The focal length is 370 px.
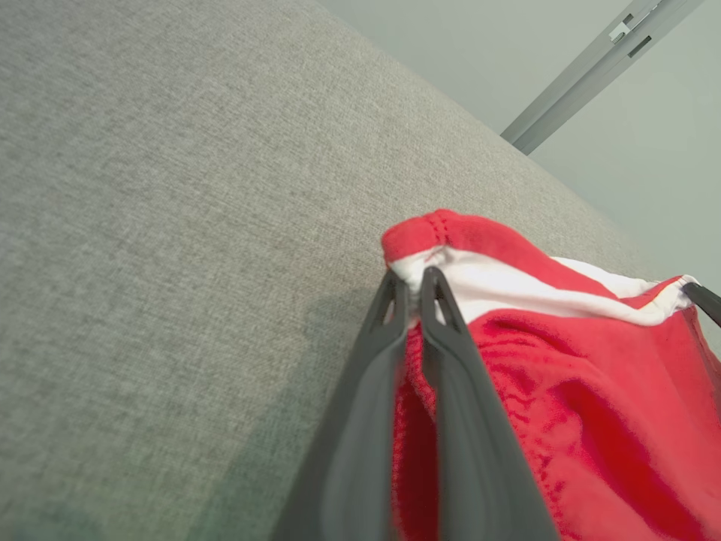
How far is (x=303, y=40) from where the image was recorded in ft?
0.69

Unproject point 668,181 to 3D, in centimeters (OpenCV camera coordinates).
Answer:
(56.5, -16.4, 60.4)

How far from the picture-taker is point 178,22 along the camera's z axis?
0.16m

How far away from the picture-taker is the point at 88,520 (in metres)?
0.08

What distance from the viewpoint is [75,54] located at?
13.0 cm

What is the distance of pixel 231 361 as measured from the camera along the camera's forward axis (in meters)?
0.11

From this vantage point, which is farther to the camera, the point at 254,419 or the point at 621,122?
the point at 621,122

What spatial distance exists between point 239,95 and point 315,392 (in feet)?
0.41

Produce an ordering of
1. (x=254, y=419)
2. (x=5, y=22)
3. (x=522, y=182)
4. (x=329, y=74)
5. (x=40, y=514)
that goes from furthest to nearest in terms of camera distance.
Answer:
1. (x=522, y=182)
2. (x=329, y=74)
3. (x=5, y=22)
4. (x=254, y=419)
5. (x=40, y=514)

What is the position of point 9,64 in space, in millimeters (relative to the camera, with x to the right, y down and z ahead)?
(-110, -64, 117)

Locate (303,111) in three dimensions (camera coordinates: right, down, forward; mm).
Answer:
(-27, -75, 173)

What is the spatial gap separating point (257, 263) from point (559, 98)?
0.61 metres

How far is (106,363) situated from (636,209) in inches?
33.10

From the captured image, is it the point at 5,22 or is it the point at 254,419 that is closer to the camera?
the point at 254,419

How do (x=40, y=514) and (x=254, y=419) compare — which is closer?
(x=40, y=514)

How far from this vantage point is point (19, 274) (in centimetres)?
9.3

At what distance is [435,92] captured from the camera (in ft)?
0.94

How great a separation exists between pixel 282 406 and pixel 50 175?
91 millimetres

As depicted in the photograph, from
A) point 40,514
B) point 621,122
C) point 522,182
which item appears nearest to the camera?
point 40,514

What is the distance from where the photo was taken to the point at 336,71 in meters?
0.21

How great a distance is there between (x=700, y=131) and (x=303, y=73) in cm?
69.3

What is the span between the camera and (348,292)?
5.30 inches

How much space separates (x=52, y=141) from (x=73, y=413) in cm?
7.9
